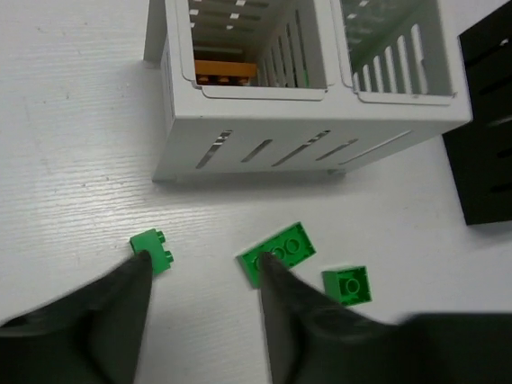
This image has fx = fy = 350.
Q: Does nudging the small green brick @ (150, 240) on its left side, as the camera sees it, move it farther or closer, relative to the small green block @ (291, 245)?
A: closer
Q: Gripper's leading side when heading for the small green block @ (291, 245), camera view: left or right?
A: right
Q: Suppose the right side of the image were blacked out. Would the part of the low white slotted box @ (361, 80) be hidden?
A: yes
